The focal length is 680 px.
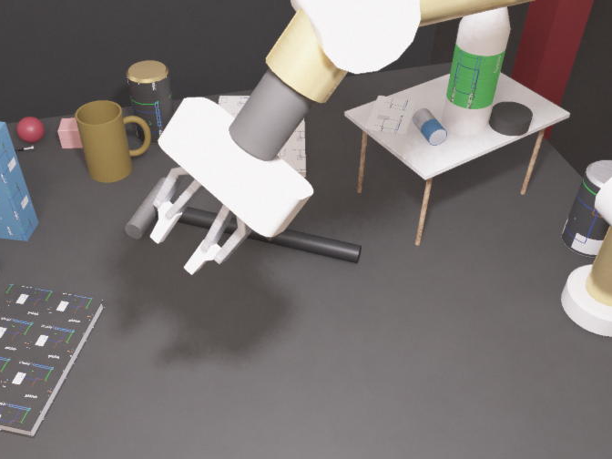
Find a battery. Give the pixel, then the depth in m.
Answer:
(429, 127), 0.872 m

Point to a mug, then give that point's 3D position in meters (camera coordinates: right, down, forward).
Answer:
(107, 140), at (-0.292, -0.131, 0.989)

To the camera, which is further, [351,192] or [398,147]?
[351,192]

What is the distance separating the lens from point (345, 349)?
32.15 inches

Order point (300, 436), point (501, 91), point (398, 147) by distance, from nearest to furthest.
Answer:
1. point (300, 436)
2. point (398, 147)
3. point (501, 91)

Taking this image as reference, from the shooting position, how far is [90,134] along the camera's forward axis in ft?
3.207

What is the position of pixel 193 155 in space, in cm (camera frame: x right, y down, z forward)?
(-8.8, -5.8, 52.8)

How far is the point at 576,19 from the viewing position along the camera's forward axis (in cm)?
218.2

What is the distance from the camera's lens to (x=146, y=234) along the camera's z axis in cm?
95.5

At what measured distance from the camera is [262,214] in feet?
1.704

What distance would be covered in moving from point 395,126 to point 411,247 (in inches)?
6.66

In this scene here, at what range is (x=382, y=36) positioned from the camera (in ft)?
1.557

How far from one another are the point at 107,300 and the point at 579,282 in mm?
597

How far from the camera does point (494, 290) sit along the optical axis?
0.892 metres

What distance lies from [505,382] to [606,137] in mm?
2212

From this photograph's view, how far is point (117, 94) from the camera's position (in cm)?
137.6

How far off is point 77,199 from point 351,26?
66.7 centimetres

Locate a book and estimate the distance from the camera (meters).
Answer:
(16, 361), 0.773 meters

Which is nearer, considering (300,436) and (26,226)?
(300,436)

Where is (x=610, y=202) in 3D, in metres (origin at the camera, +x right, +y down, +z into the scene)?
(0.337, -0.030, 0.764)
